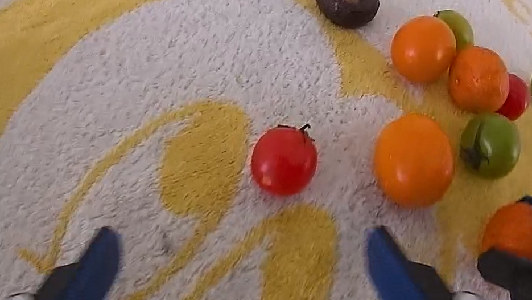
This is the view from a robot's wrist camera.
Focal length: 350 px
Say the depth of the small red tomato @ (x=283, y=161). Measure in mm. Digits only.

132

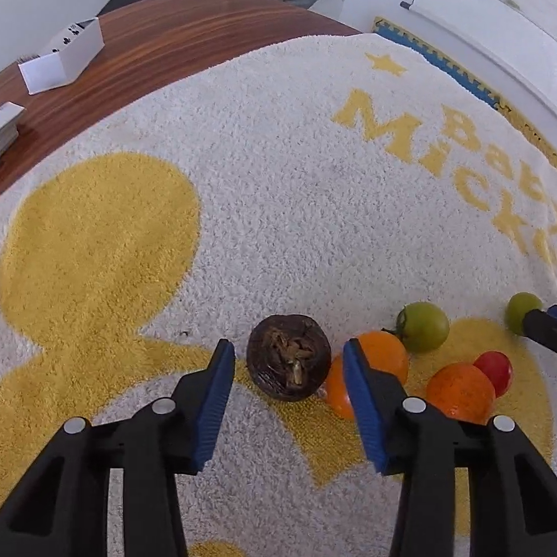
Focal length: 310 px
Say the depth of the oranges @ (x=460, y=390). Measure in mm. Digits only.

120

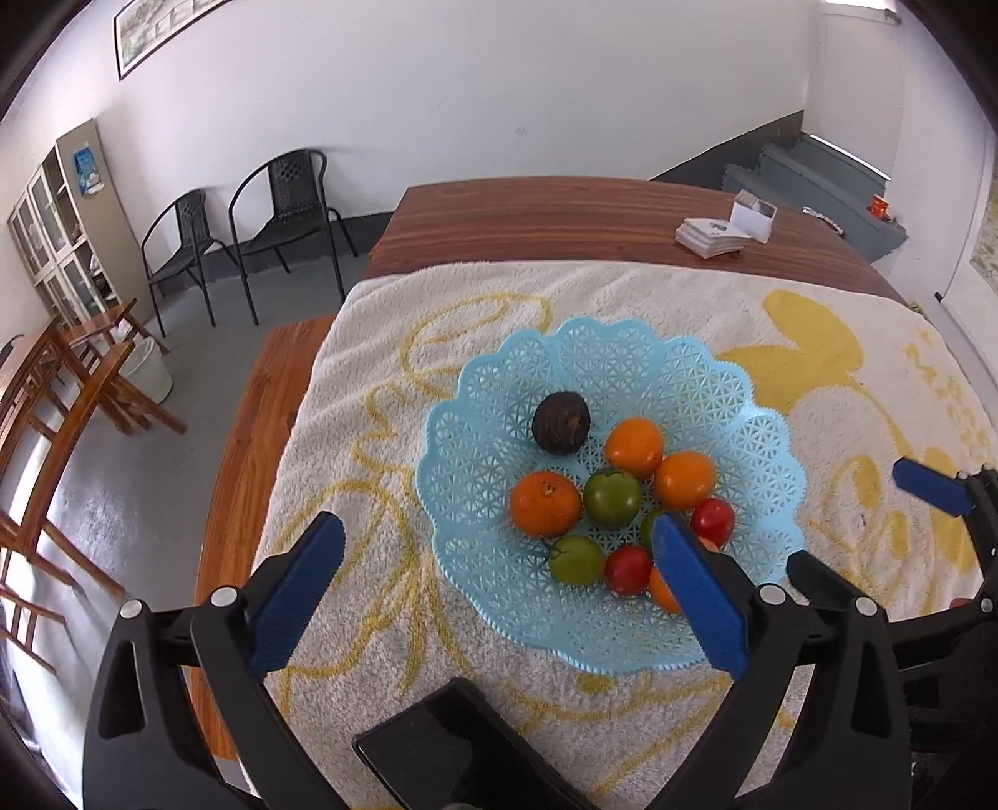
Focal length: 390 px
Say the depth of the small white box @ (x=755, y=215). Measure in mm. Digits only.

456

